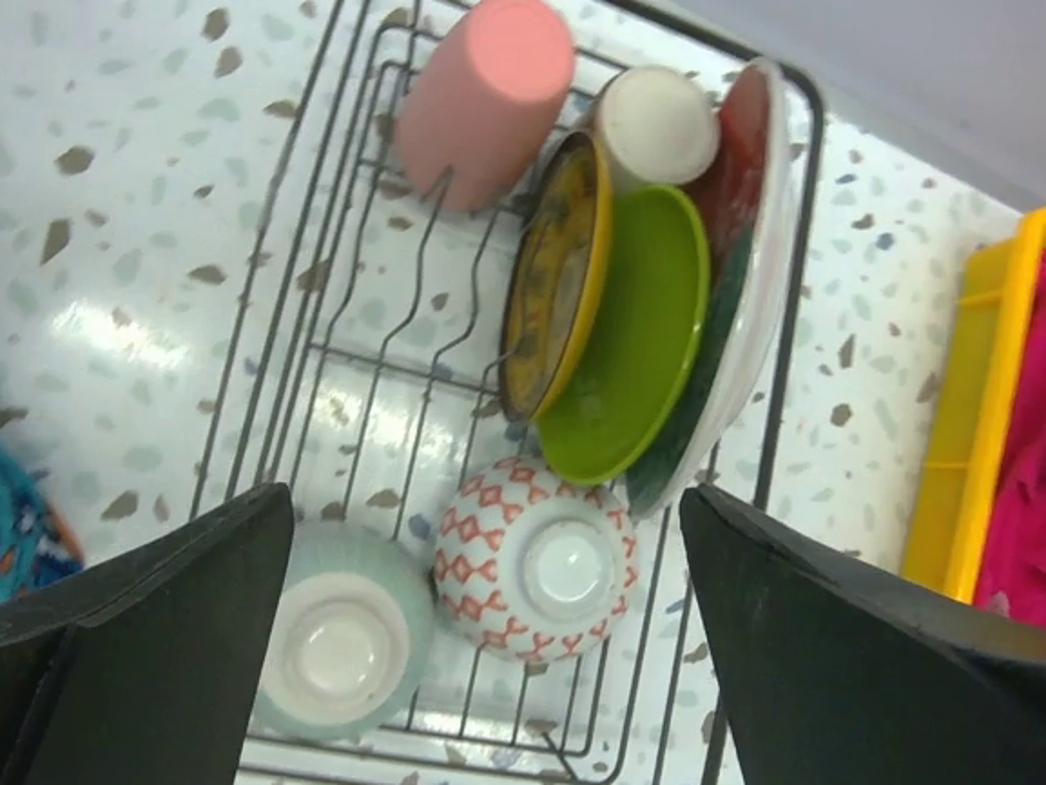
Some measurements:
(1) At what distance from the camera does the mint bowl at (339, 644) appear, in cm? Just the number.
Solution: 32.6
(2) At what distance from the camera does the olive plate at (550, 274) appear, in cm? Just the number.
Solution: 37.2
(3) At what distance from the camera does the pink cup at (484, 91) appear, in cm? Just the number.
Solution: 32.0
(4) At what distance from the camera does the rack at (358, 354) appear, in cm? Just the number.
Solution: 41.6
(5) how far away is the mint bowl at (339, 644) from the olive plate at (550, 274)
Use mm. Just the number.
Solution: 209
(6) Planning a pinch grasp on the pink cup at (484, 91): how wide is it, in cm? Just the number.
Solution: 6.9
